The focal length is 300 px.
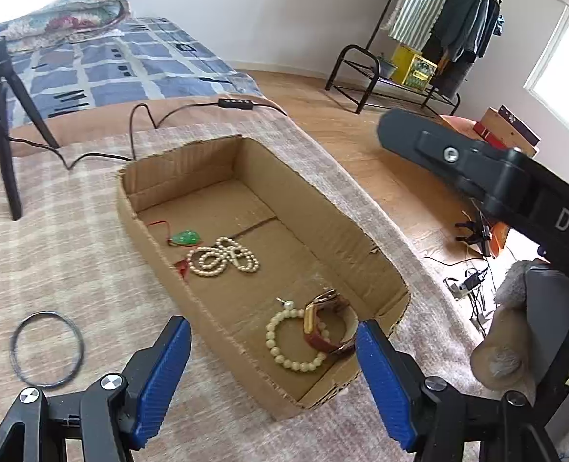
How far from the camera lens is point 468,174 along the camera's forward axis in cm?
8.3

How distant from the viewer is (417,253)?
39.4 cm

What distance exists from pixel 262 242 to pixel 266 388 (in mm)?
171

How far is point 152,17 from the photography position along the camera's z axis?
1055 mm

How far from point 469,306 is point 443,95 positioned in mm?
1955

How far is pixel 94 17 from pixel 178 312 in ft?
3.30

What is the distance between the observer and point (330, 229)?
1.032ft

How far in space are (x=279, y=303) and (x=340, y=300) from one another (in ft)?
0.19

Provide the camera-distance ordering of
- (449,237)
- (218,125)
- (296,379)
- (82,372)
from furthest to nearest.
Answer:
(449,237), (218,125), (296,379), (82,372)

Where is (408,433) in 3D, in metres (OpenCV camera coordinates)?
(0.033, 0.052, 0.061)

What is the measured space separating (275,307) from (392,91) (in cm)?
263.1

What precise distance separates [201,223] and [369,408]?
248mm

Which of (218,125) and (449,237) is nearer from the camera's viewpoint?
(218,125)

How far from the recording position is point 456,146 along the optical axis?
89mm

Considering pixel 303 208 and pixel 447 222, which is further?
pixel 447 222

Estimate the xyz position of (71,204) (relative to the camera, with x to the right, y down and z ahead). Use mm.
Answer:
(-233, -32, 270)

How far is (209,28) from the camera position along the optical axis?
1.32 metres

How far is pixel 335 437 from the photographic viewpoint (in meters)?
0.21

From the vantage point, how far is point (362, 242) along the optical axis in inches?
11.69

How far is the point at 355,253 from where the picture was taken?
0.30 m

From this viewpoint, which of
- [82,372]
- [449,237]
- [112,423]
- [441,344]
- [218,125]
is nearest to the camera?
[112,423]

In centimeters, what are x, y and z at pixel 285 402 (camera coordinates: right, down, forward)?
(0.2, 10.8, 16.8)

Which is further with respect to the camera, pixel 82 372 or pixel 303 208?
pixel 303 208
